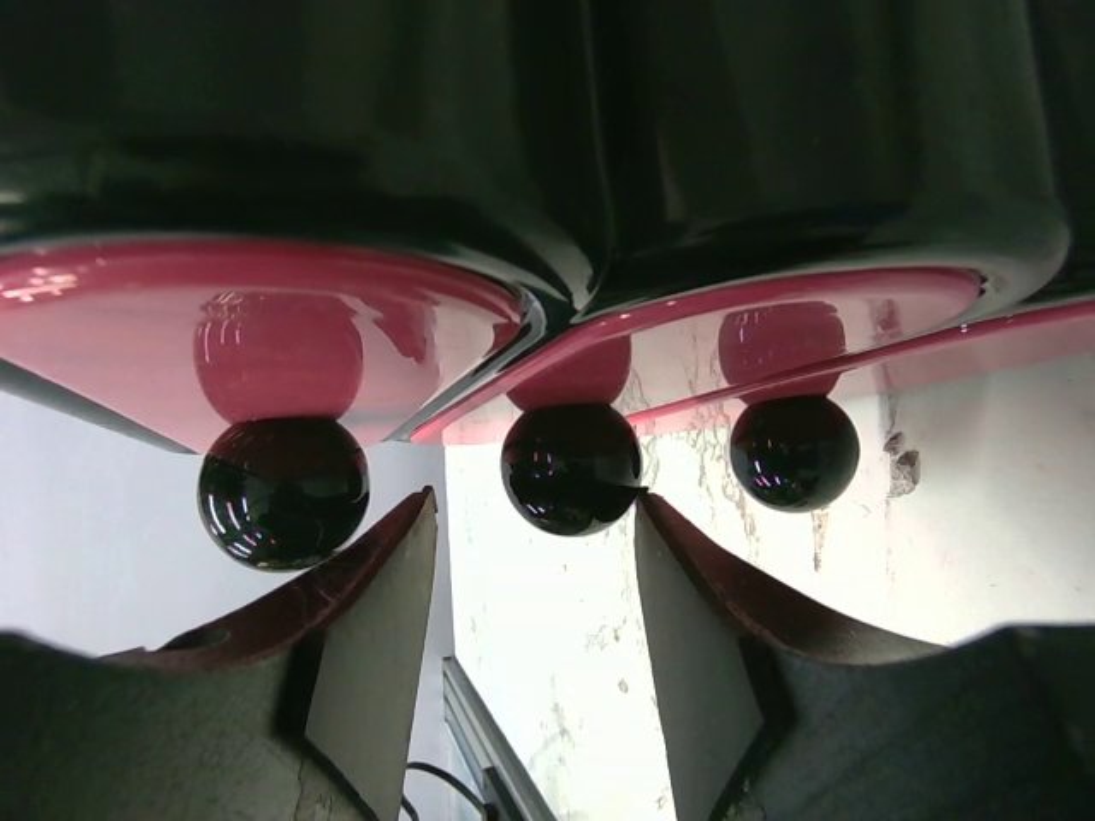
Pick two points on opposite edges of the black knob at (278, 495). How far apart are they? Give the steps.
Physical size ≈ 2.9 cm
Opposite edges: (199, 495), (368, 495)
Apparent size = 368 - 199 = 169 px
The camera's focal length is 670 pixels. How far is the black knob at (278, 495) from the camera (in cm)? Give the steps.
Distance from the camera = focal length · physical size / apparent size = 670 · 2.9 / 169 = 11.5 cm
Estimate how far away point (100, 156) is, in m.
0.041
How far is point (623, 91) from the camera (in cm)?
5.9
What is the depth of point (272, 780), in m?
0.062
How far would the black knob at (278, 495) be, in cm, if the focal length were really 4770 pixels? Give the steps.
Distance from the camera = focal length · physical size / apparent size = 4770 · 2.9 / 169 = 81.9 cm
